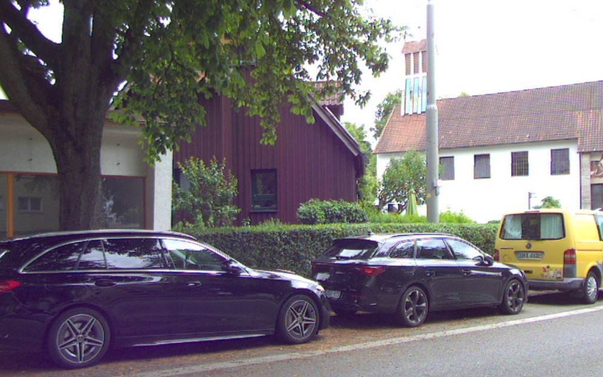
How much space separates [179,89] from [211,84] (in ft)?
7.18

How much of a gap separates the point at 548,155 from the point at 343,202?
40.8 meters

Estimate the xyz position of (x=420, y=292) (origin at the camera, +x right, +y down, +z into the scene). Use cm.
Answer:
(190, 161, 944)

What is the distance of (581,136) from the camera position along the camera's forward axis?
2014 inches

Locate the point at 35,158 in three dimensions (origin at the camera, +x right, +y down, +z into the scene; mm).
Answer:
(-6268, -694, 13467)

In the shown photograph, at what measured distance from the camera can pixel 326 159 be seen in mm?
19352

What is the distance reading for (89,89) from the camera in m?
9.00

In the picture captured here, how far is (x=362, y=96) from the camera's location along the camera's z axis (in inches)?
386

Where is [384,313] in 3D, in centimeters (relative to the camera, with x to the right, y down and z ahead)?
(145, 212, 1034)

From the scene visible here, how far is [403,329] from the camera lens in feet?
27.7

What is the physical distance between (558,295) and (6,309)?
11.3 m

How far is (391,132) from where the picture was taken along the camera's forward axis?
2418 inches

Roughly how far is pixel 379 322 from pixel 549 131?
48718mm

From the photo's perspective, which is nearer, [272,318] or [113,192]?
[272,318]

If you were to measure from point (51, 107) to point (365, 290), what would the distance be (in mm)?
5563

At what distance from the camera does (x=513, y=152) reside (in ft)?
216

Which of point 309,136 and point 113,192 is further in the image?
point 309,136

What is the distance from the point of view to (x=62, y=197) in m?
8.86

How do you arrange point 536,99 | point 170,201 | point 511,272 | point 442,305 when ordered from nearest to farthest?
point 442,305
point 511,272
point 170,201
point 536,99

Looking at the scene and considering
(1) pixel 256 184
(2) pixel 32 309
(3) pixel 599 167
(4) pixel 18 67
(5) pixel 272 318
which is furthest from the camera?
(3) pixel 599 167

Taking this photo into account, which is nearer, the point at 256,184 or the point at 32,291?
the point at 32,291

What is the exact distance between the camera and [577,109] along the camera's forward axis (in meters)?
54.3

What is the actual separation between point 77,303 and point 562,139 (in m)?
53.6
